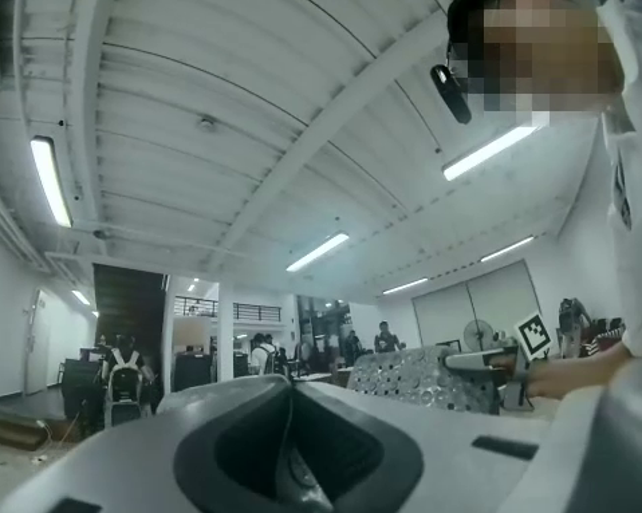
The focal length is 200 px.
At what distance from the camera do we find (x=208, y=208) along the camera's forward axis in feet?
7.073

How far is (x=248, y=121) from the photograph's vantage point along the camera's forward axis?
140.4cm

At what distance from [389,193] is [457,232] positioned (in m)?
2.010

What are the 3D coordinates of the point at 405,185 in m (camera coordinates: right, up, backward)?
(1.011, 0.856, -2.351)

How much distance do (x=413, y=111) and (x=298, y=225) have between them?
6.156ft

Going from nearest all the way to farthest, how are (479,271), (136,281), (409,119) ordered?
(409,119)
(136,281)
(479,271)

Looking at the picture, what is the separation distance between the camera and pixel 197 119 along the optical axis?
1.265 m

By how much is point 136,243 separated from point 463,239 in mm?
5785

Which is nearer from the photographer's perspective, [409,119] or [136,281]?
[409,119]

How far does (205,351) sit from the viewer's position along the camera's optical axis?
3.705 m

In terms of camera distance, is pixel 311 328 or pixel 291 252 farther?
pixel 311 328

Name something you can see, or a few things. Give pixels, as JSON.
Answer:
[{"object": "mat", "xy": [413, 379]}]

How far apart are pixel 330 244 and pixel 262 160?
1360mm

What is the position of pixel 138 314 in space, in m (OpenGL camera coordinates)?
(-3.441, -1.012, -2.808)

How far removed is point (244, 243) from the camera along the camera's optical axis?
2.949 metres

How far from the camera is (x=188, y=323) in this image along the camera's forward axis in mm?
3858

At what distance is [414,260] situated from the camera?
444.6cm

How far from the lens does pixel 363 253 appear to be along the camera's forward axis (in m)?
3.846
